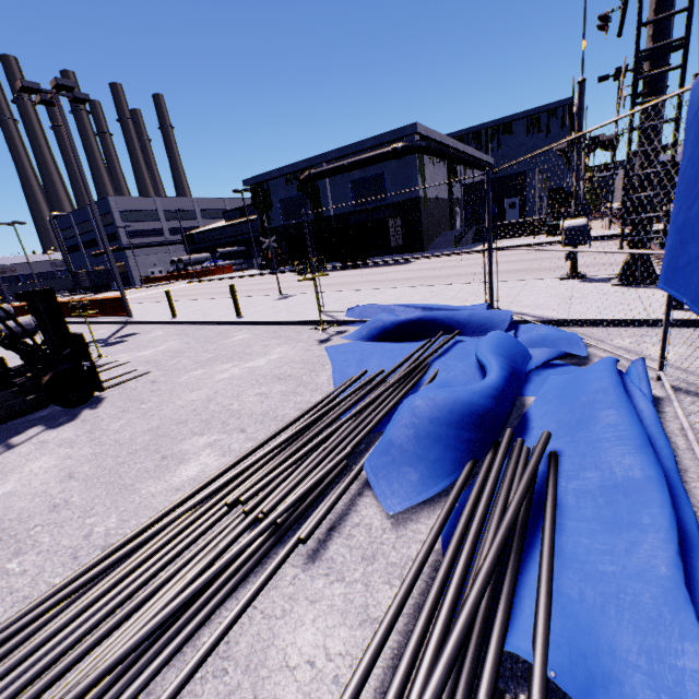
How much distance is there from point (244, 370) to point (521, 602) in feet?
20.2

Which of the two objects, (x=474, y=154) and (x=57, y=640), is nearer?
(x=57, y=640)

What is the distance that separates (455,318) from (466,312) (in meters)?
0.26

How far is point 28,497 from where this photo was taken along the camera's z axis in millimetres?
3961

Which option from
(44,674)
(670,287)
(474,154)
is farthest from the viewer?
(474,154)

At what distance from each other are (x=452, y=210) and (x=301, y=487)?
140 feet

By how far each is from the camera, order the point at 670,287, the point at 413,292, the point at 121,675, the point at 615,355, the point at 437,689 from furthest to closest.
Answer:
the point at 413,292 > the point at 615,355 > the point at 670,287 > the point at 121,675 > the point at 437,689

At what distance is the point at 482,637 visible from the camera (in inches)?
71.0

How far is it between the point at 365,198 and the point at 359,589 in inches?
1457

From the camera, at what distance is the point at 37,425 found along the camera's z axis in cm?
601

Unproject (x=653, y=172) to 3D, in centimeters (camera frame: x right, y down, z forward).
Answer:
(679, -396, 780)

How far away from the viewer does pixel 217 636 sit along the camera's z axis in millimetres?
2123

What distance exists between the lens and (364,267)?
2991cm

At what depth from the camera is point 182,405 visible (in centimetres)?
589

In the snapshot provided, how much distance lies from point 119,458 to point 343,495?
3265 mm

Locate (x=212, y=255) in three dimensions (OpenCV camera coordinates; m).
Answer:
(-25.12, -17.32, 64.06)

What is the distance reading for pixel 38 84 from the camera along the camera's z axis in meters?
14.1

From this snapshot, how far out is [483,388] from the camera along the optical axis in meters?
3.59

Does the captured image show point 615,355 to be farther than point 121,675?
Yes

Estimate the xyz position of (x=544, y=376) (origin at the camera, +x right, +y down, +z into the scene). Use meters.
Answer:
(2.70, 0.37, 4.84)

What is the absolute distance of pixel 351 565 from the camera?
2529 millimetres

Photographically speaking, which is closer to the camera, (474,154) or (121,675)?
(121,675)

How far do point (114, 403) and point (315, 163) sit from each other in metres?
35.2
